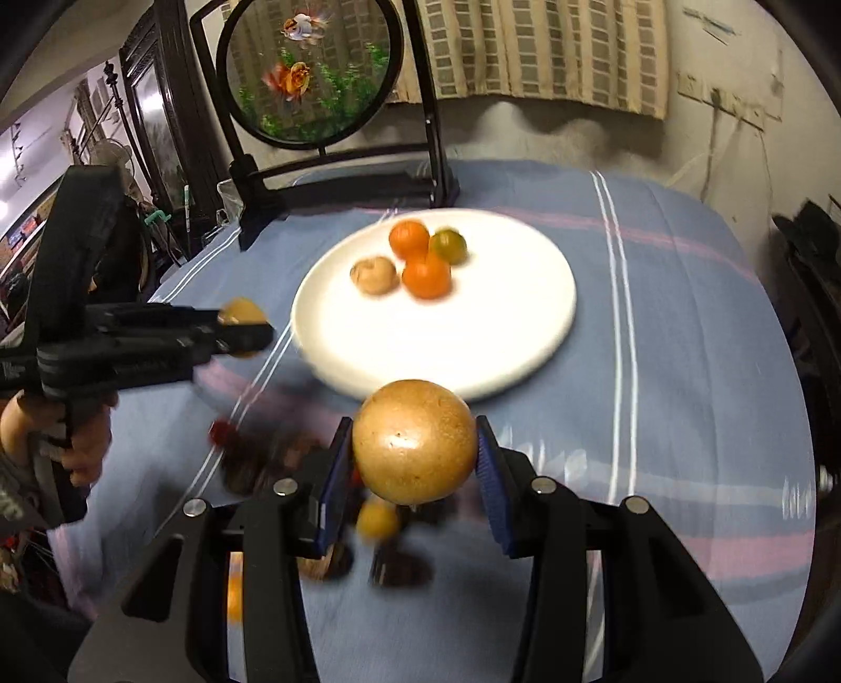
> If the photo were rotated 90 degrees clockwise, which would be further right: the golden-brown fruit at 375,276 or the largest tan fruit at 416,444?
the golden-brown fruit
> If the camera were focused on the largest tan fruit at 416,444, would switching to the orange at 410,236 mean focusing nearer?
no
